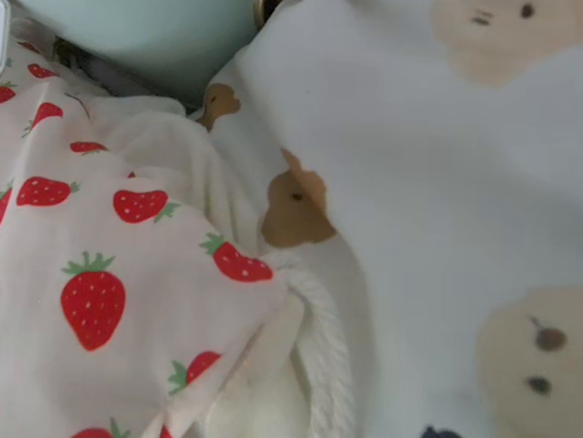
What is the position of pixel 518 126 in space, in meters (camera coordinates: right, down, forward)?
(0.049, -0.020, 0.127)

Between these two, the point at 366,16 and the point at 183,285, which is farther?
the point at 366,16

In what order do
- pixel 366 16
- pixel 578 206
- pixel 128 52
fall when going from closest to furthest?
1. pixel 578 206
2. pixel 366 16
3. pixel 128 52

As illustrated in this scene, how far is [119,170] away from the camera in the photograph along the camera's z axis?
0.157m

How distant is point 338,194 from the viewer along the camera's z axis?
0.464 ft

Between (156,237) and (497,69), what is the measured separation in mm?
90

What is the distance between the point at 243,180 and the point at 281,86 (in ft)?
0.108

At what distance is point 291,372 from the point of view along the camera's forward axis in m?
0.140

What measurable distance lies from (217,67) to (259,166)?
8.4 centimetres

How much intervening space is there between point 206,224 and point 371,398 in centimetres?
5.6

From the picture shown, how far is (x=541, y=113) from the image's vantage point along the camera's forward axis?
127 mm

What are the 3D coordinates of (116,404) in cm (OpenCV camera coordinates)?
(-4.3, 4.1, 12.4)

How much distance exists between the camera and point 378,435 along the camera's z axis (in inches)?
5.05

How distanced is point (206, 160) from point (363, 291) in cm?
6.6

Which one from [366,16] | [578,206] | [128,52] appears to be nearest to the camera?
[578,206]

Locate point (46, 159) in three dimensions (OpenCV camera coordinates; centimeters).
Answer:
(-8.0, -1.8, 15.6)

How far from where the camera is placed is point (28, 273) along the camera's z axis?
0.128 m

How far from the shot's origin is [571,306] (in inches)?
4.76

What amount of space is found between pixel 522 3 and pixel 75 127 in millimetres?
142

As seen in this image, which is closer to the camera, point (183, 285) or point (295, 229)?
point (183, 285)

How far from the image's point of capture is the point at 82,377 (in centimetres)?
12.2

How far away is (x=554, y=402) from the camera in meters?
0.117

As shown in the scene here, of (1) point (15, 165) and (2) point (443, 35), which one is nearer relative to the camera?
(2) point (443, 35)
